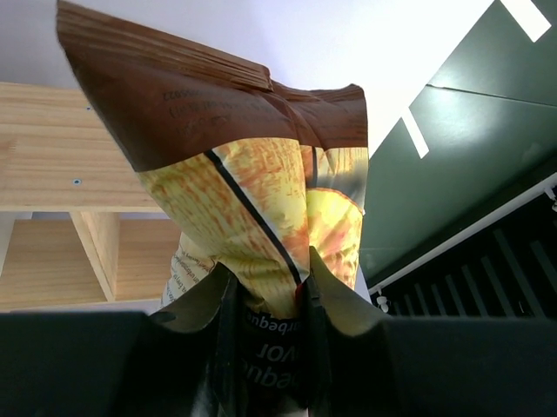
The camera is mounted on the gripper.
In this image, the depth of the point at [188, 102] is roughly 100 millimeters.
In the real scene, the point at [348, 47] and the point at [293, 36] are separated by 120 millimeters, point to point.
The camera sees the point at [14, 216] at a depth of 735 millimeters.
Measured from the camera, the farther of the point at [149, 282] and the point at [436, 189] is the point at [436, 189].
